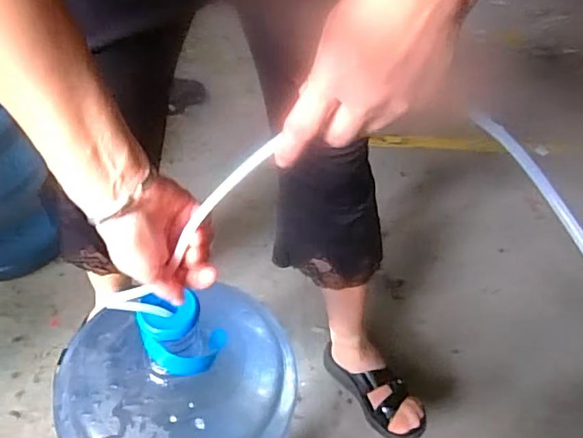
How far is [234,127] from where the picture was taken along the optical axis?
141.1 cm

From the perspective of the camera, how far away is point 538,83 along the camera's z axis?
82.94 inches

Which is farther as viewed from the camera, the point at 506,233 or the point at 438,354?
the point at 506,233

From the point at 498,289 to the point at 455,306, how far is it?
10.9cm

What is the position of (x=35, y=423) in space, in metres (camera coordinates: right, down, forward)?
(-0.430, 0.343, 0.893)

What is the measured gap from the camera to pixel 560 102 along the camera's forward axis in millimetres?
2069

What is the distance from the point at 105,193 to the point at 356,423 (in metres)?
0.687

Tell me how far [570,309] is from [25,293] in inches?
42.11

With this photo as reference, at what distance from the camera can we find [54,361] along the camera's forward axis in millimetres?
967

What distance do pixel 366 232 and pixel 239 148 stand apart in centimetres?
69.8

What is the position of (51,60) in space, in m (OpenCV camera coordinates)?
(-0.159, -0.105, 0.352)

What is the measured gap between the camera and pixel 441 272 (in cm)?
116.1

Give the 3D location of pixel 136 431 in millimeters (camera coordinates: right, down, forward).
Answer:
(-150, 206, 516)

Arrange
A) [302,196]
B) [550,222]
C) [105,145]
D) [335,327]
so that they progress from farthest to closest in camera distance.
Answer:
[550,222] > [335,327] > [302,196] > [105,145]

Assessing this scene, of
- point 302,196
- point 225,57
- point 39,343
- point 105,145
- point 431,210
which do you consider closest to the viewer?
point 105,145

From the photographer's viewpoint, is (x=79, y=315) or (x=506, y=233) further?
(x=506, y=233)

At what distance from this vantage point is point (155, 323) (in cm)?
49.1

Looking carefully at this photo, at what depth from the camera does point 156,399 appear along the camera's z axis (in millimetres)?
529

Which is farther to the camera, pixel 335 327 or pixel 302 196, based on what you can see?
pixel 335 327

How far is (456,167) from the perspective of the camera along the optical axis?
50.97 inches

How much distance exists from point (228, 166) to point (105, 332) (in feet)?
2.733

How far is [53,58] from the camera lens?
0.353m

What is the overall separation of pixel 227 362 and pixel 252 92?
100.3 centimetres
